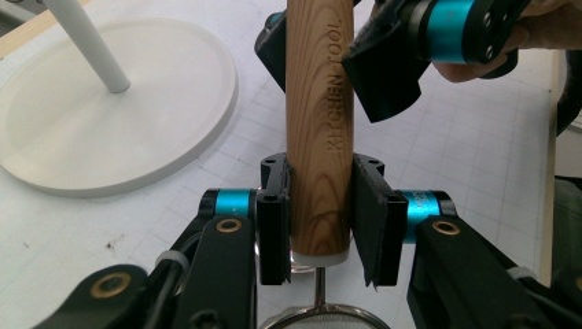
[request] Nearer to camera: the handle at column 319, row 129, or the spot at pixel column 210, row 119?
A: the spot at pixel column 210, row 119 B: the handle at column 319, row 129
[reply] B
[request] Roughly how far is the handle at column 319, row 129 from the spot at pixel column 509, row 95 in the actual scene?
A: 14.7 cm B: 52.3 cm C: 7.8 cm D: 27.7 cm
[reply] D
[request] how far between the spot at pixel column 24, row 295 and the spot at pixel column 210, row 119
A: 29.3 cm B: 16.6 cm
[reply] B
